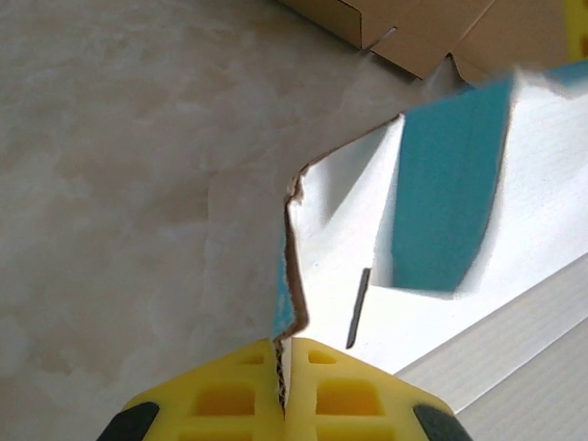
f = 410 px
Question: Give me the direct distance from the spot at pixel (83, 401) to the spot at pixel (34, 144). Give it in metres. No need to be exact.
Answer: 0.14 meters

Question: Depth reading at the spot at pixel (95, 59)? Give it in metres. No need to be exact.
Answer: 0.26 meters

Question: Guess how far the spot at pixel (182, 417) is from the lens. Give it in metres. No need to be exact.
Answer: 0.06 meters

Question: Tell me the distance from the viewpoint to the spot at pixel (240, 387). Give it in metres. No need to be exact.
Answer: 0.07 meters

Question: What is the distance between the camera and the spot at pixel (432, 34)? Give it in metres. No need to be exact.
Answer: 0.33 meters

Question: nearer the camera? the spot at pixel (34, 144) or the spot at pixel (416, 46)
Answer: the spot at pixel (34, 144)

